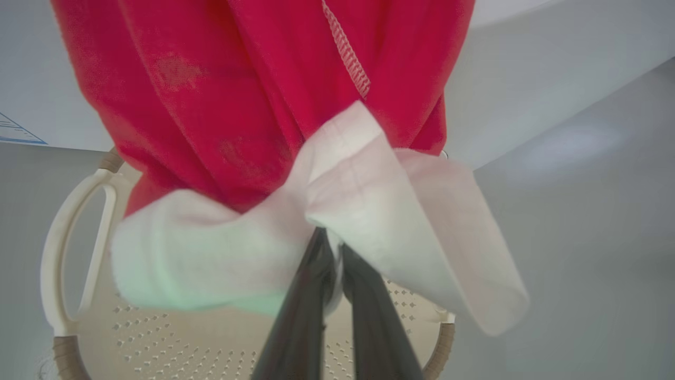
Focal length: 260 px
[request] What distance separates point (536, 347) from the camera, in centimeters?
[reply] Somewhere near 45.3 centimeters.
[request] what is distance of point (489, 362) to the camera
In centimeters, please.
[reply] 41.7 centimeters.
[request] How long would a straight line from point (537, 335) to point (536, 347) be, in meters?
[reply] That's roughly 0.020 meters.
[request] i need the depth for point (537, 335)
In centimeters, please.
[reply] About 46.1 centimeters.
